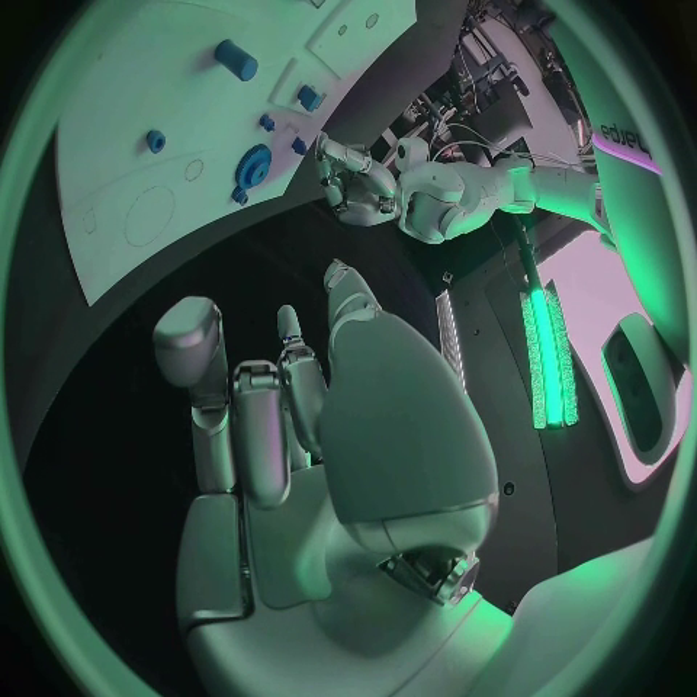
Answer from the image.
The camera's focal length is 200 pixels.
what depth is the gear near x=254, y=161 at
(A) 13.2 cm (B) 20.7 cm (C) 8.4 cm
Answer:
B
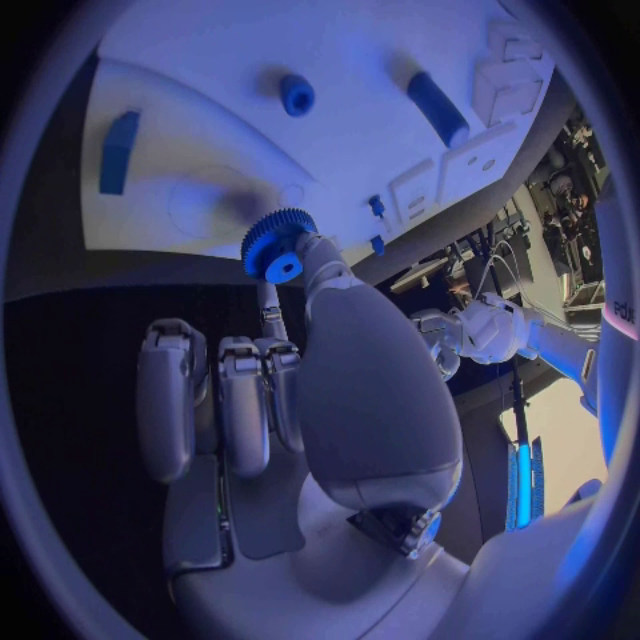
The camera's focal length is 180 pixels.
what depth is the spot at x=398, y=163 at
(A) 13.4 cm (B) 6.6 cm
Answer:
A
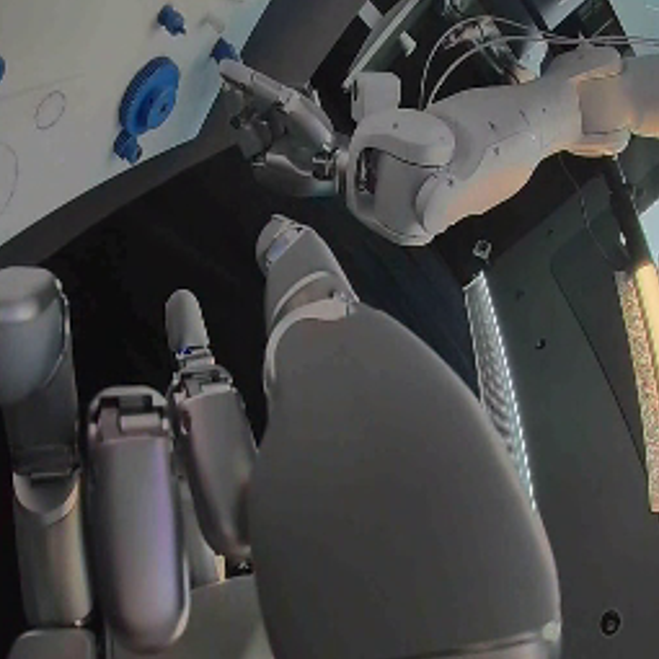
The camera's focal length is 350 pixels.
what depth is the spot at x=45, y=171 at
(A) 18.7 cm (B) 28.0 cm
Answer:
A
